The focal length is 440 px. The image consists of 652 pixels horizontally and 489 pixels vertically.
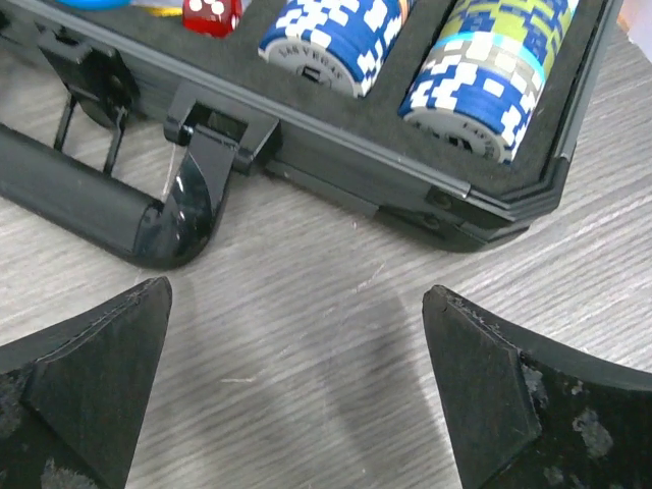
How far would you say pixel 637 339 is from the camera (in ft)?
0.591

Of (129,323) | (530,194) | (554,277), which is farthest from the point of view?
(554,277)

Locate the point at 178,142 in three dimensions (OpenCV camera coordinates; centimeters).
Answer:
(-5.0, -3.5, 14.6)

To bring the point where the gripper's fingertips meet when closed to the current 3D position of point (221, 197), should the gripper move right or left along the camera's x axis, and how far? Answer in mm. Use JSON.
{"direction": "left", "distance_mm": 24}

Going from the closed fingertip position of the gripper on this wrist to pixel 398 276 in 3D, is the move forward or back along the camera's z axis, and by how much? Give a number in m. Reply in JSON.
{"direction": "forward", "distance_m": 0.032}

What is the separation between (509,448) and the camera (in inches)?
3.57

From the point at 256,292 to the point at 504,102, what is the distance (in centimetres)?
10.9

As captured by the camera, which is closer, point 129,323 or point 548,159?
point 129,323

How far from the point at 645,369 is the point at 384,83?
149mm

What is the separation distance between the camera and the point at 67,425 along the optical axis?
0.085 meters

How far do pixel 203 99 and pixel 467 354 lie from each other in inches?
4.34

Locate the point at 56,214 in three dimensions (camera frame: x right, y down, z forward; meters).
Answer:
(-0.103, -0.011, 0.162)

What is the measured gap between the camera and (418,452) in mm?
159

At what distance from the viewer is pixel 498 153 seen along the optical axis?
141 millimetres

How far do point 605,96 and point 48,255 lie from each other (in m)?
0.267

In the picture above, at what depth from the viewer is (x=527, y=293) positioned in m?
0.183

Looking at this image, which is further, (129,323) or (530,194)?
(530,194)

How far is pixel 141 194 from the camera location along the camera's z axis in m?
0.161

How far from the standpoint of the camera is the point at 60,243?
0.175 metres

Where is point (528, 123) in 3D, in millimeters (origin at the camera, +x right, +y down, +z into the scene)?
(64, -38, 143)

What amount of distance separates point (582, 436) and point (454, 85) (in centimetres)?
10.1

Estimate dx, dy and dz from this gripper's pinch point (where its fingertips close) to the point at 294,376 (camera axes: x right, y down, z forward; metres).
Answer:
(0.000, 0.032, 0.015)

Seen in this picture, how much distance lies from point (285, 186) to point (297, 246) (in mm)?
28

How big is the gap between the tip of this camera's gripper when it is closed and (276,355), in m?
0.031

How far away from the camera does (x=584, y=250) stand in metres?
0.192

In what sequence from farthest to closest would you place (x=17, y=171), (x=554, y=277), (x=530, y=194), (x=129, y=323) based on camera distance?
(x=554, y=277), (x=17, y=171), (x=530, y=194), (x=129, y=323)
